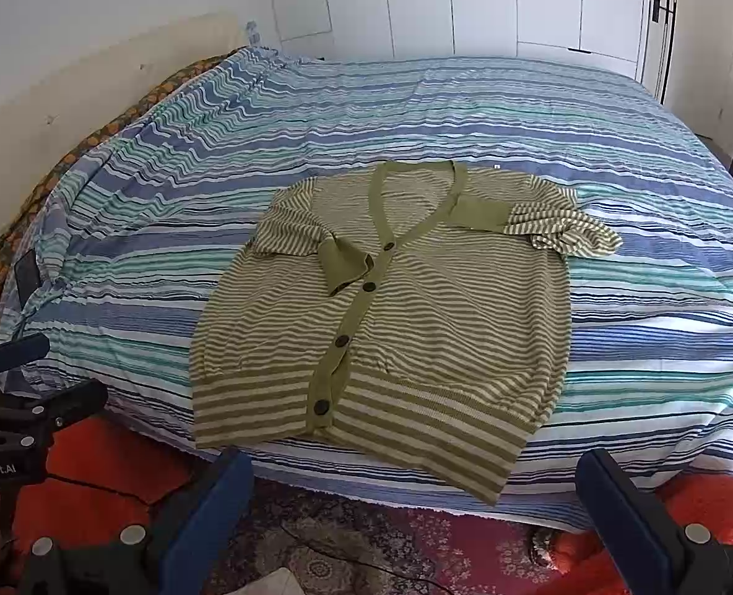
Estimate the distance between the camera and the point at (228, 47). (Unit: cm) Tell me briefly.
145.7 centimetres or so.
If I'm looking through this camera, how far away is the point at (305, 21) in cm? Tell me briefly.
Maybe 203.6 centimetres.
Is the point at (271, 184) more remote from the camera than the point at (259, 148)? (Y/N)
N
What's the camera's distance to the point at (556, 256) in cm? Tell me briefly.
Roughly 43.6 centimetres from the viewpoint.
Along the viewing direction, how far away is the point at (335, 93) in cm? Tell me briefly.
Depth: 118.0 centimetres.
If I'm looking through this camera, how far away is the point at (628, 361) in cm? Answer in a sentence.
It's roughly 30.1 centimetres from the lens.
